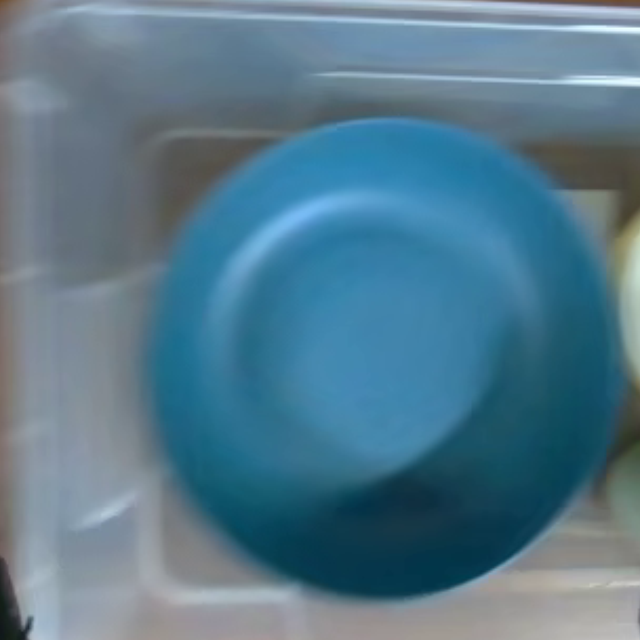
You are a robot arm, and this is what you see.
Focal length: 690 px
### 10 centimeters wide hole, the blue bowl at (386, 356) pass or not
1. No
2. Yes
1. No

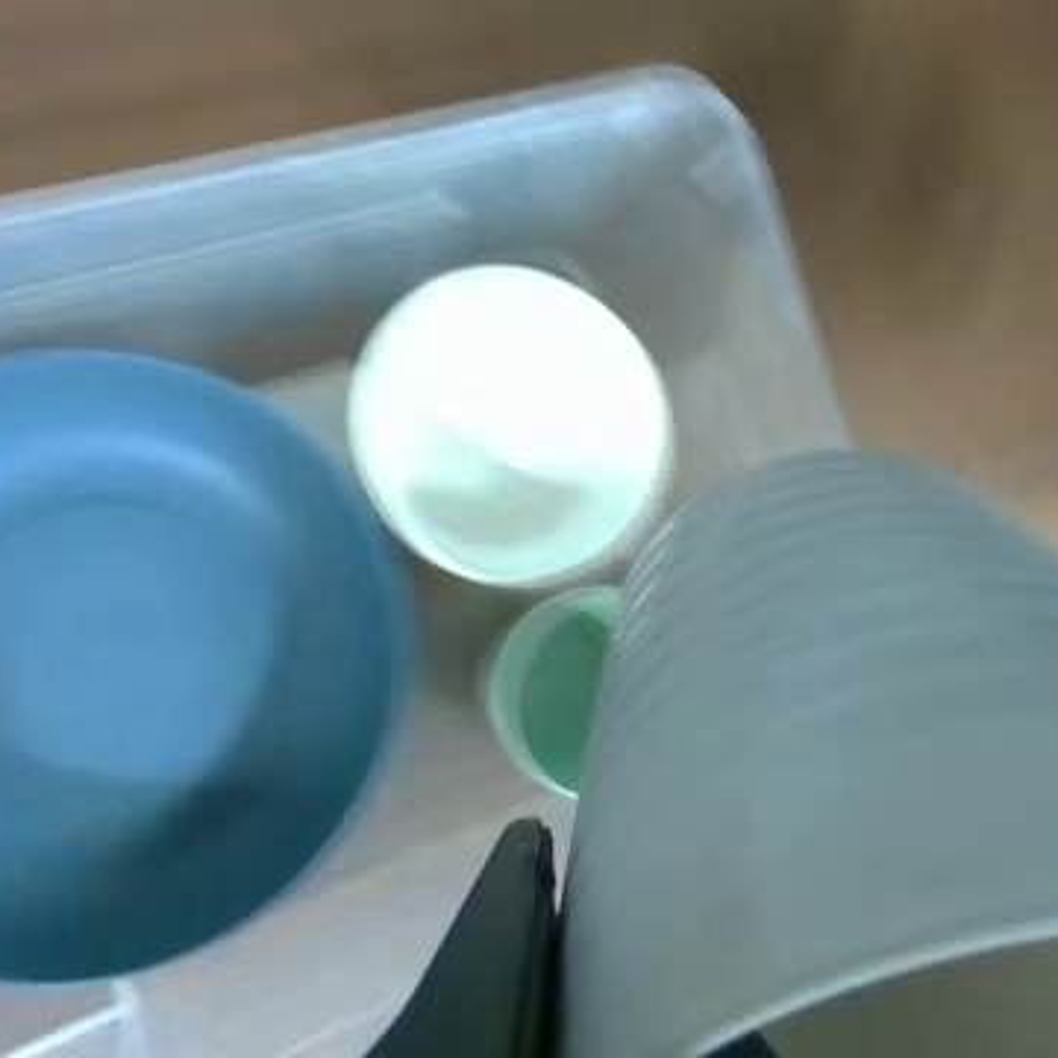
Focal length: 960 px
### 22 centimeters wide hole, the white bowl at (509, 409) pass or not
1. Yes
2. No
1. Yes

